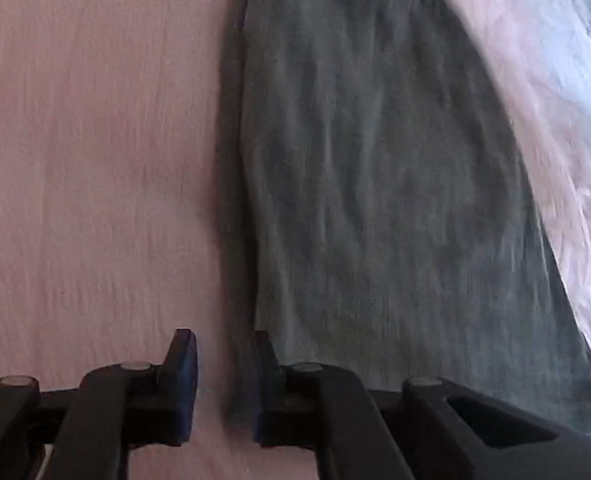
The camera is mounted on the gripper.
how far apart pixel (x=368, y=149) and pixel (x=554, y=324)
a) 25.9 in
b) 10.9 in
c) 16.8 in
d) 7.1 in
d
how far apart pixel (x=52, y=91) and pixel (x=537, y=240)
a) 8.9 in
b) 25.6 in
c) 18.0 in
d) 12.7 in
d
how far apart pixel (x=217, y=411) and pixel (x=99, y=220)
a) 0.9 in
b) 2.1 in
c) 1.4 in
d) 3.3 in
d
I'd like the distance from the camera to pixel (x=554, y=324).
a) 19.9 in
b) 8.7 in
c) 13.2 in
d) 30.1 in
c
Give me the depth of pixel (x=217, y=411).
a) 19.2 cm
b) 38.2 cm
a
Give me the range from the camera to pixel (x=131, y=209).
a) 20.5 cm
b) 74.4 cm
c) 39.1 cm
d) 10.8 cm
a
